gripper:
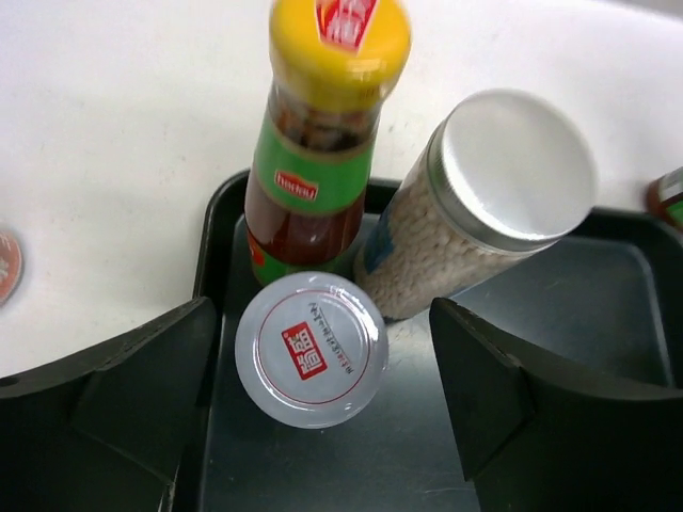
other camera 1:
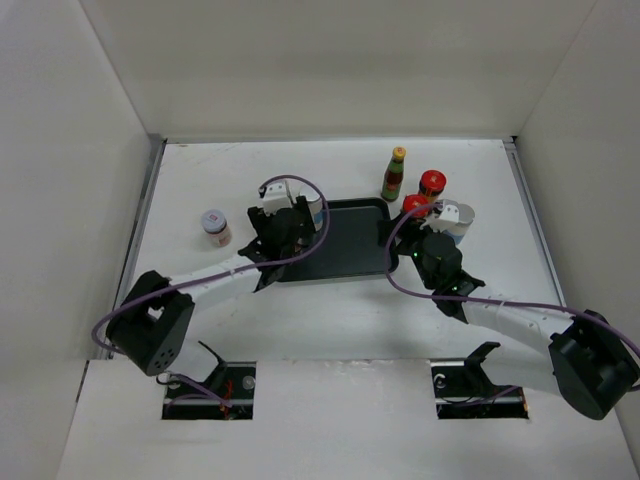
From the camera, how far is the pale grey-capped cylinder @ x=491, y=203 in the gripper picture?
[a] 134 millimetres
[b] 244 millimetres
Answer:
a
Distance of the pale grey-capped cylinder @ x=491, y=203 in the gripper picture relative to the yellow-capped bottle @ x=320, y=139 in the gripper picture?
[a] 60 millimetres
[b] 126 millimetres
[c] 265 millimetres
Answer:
a
